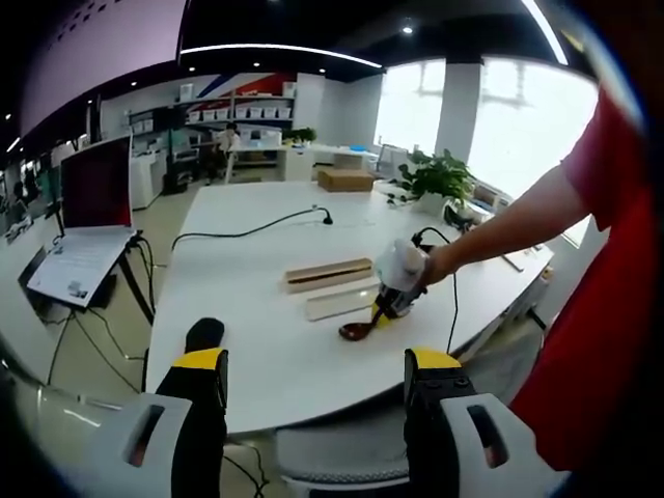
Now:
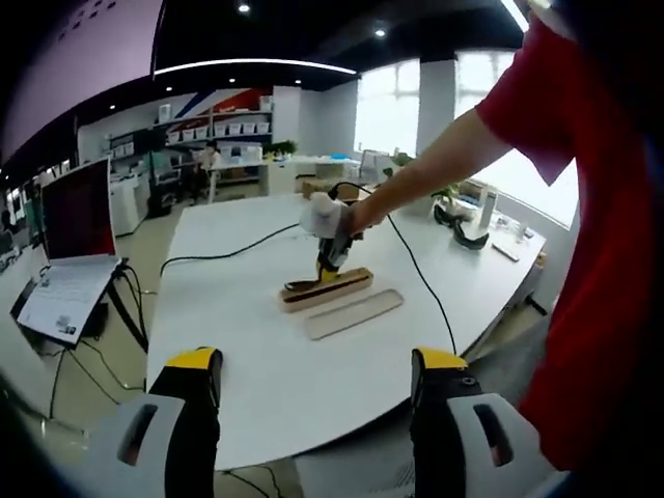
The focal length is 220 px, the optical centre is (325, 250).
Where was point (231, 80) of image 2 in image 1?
[256, 64]
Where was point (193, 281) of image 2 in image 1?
[203, 257]
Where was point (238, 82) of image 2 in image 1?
[262, 67]
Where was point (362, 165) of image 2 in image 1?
[380, 159]
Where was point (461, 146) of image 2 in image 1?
moved
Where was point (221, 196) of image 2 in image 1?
[237, 178]
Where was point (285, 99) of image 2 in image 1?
[309, 86]
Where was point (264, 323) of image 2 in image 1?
[266, 300]
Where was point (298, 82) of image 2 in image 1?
[322, 71]
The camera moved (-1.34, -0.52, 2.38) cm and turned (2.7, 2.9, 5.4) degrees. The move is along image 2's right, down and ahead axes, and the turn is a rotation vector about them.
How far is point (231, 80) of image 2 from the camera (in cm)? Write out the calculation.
Match in image 1: (256, 64)
Lens distortion: too large to triangulate
Depth by eye ≈ 412.9 cm
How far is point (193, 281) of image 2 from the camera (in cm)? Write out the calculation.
Match in image 1: (203, 257)
Lens distortion: too large to triangulate
Depth by eye ≈ 50.2 cm
